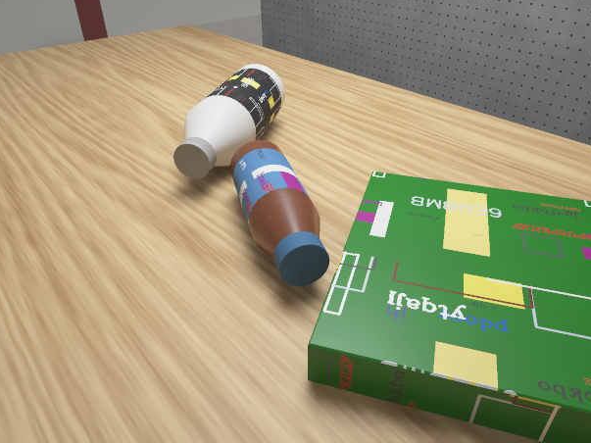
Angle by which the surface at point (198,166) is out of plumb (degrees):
0
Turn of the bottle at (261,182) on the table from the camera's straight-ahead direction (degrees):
15
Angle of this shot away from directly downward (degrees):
55
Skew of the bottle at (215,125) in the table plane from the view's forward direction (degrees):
15
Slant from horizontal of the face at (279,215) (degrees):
29
